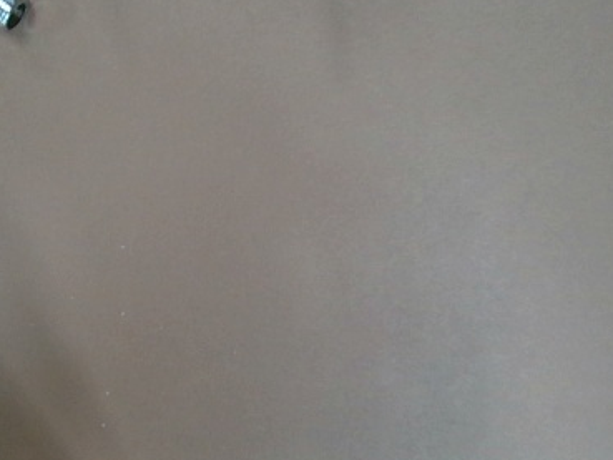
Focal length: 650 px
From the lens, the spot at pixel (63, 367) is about 38.8 cm away.
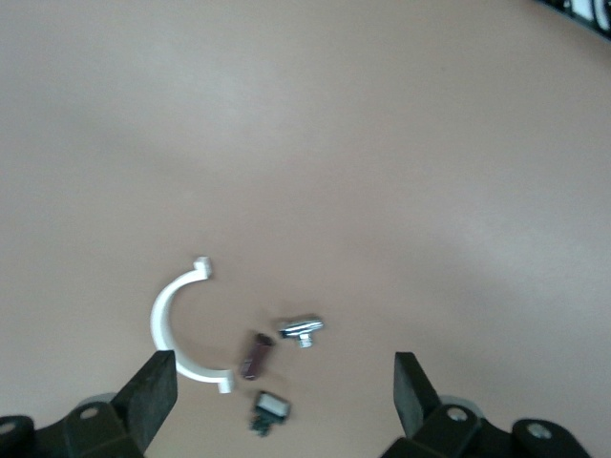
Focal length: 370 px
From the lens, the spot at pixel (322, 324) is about 52.8 cm away.
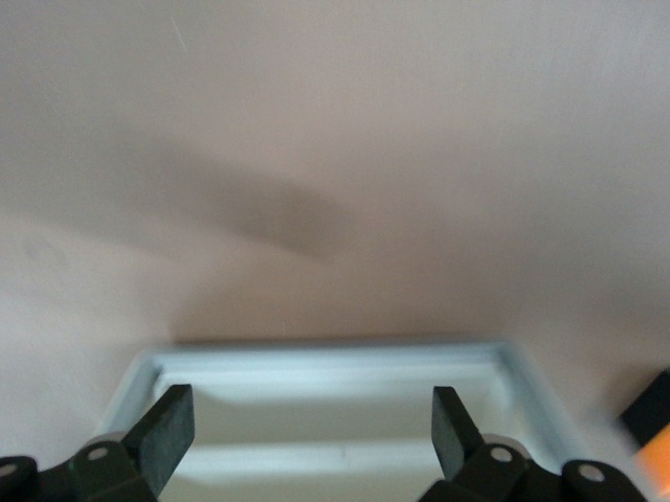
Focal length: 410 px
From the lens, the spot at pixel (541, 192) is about 24.9 cm away.
